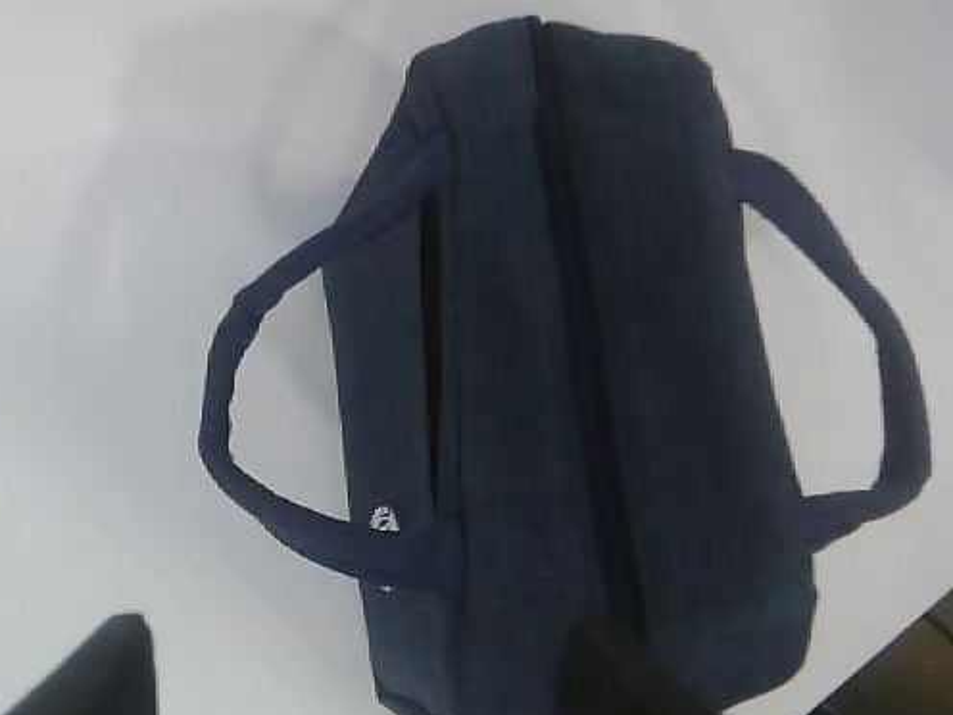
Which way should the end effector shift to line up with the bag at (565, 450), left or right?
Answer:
Right
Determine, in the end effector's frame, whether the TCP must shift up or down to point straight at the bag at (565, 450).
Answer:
Down
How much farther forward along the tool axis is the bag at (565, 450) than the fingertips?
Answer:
About 179 mm
